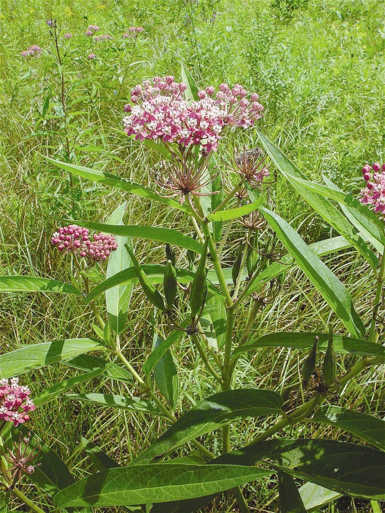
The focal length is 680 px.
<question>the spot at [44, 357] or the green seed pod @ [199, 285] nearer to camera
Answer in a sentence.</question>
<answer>The nearer to the camera, of the spot at [44, 357] and the green seed pod @ [199, 285], is the green seed pod @ [199, 285].</answer>
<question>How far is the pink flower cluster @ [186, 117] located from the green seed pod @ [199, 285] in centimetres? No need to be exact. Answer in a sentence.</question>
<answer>A straight line from the pink flower cluster @ [186, 117] to the green seed pod @ [199, 285] would be 12 centimetres long.</answer>
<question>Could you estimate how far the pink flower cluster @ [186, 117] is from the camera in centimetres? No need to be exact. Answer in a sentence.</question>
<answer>The range from the camera to the pink flower cluster @ [186, 117] is 49 centimetres.</answer>
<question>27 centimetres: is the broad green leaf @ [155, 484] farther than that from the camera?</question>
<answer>Yes.</answer>
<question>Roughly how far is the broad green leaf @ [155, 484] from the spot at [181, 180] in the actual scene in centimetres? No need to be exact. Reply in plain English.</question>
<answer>Straight-line distance, the broad green leaf @ [155, 484] to the spot at [181, 180]: 21 centimetres.</answer>
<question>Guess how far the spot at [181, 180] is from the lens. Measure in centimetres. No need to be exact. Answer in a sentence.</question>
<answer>The distance between the lens and the spot at [181, 180] is 49 centimetres.</answer>
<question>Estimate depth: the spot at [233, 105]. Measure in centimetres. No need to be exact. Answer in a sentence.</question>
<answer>The spot at [233, 105] has a depth from the camera of 56 centimetres.</answer>
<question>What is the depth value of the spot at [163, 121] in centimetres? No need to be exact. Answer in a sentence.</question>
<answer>Measured from the camera, the spot at [163, 121] is 49 centimetres away.</answer>
